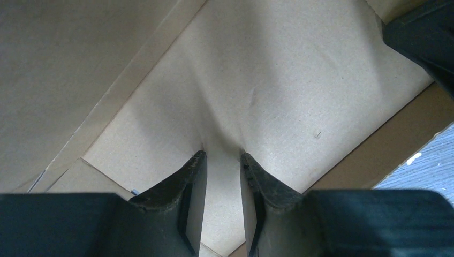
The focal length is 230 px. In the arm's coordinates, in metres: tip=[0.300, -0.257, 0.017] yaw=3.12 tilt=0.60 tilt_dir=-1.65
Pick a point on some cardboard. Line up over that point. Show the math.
Cardboard: pixel (278, 81)
Going straight down, the gripper lands at: (222, 156)
Offset right in the picture: about 0.033 m
Offset up in the picture: about 0.049 m
Picture right, in the arm's axes = (cos(yaw), sin(yaw)) = (cos(3.12), sin(3.12)) = (-1.000, 0.022)
Picture up, in the arm's axes = (-sin(yaw), cos(yaw)) = (-0.022, -1.000)
Move = offset right * picture right + offset up * picture up = 0.033 * (-1.000, 0.022) + 0.049 * (-0.022, -1.000) = (-0.034, -0.048) m
Goal = tip + move = (0.300, -0.257) + (-0.034, -0.048) = (0.266, -0.305) m
Length of the move = sqrt((-0.034)^2 + (-0.048)^2) = 0.059 m
Already lined up (within 0.02 m)? 0.059 >= 0.02, so no
